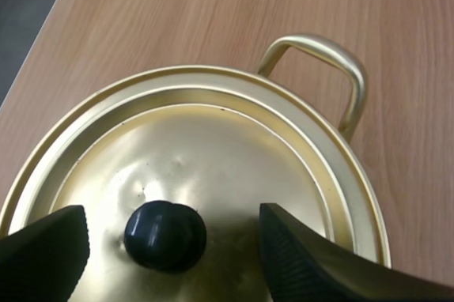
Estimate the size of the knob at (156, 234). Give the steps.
Actual size ≈ 3.2 cm
Opposite edges: (125, 227), (205, 245)
Apparent size = √((205 − 125)² + (245 − 227)²) = 82 px
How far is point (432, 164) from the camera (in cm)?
19.0
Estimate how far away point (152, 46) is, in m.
0.264
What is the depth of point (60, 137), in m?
0.157
